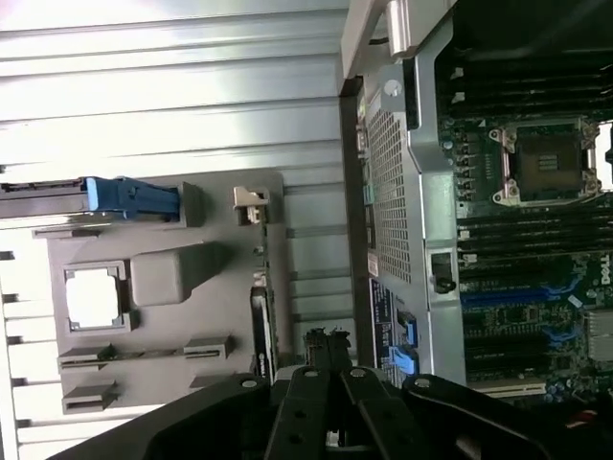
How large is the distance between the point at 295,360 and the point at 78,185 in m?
0.239

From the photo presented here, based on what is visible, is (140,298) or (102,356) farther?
(102,356)

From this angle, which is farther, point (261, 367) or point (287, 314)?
point (287, 314)

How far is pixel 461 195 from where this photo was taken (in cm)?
33.1

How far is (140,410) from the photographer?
34.8 centimetres

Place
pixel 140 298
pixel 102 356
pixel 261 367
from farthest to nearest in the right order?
pixel 102 356
pixel 261 367
pixel 140 298

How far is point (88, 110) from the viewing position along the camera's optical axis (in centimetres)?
34.4

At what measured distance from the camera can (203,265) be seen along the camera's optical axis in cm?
27.8

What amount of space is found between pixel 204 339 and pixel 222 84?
0.233 meters

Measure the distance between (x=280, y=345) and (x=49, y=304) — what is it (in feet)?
0.722

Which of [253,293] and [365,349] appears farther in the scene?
[365,349]

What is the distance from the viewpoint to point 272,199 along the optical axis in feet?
1.133

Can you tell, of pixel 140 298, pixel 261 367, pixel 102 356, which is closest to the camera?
pixel 140 298

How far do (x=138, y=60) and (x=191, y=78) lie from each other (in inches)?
2.01

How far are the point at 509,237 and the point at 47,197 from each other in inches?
13.51

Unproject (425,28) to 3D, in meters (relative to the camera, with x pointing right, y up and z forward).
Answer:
(0.058, 0.100, 0.182)

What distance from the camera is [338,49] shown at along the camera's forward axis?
34.0cm

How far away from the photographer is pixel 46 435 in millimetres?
357

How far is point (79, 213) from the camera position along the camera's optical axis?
193mm

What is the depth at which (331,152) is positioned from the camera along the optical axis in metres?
0.345

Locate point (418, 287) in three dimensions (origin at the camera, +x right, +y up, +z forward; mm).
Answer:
(59, -28, 197)

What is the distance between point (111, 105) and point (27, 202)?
0.186 meters

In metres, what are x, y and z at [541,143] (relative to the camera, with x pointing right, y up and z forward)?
(0.208, 0.081, 0.329)
